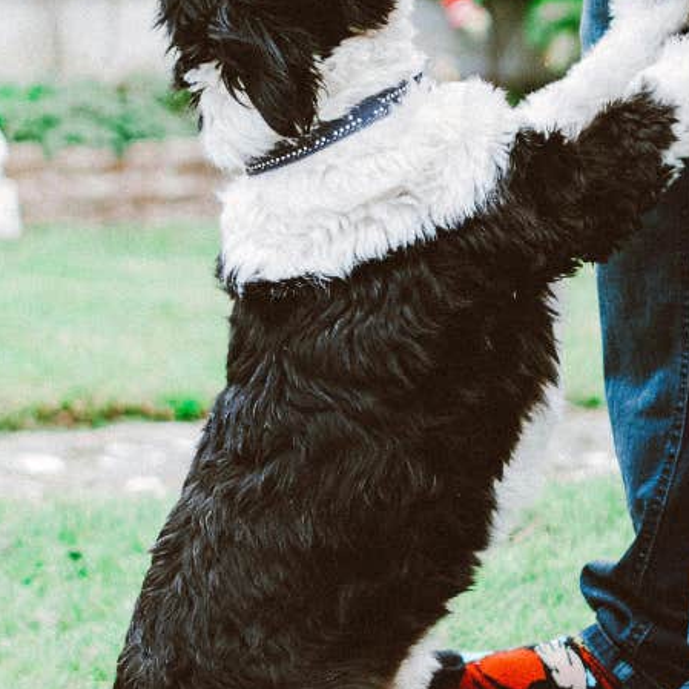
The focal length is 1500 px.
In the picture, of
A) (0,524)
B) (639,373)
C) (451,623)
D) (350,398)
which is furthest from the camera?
(0,524)

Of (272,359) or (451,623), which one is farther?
(451,623)

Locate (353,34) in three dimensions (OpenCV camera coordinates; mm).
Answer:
(13, -462, 2215)

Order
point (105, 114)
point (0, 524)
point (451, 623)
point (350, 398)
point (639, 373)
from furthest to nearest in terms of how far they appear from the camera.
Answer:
point (105, 114) → point (0, 524) → point (451, 623) → point (639, 373) → point (350, 398)

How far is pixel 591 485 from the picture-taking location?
363 cm

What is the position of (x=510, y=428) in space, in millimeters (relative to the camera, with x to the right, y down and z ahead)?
(235, 119, 2135)

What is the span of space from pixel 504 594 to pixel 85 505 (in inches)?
42.4

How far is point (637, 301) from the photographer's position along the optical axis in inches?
94.2

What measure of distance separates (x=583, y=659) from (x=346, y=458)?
0.65 meters

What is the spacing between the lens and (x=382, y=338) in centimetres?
204

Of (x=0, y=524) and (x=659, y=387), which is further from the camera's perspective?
(x=0, y=524)

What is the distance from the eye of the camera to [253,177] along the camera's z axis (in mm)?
2208

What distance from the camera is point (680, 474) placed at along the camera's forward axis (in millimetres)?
2357

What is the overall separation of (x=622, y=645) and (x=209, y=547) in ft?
2.44

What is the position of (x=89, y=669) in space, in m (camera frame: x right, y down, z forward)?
(-0.45, 0.57, 2.71)

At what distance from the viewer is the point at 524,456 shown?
2.16 meters

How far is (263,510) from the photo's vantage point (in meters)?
2.06

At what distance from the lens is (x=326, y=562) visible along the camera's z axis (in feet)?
6.69

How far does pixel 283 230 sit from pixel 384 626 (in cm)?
56

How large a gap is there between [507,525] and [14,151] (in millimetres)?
5572

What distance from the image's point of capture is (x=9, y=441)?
13.8 feet

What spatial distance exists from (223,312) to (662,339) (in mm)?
3100

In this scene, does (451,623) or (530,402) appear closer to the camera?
(530,402)
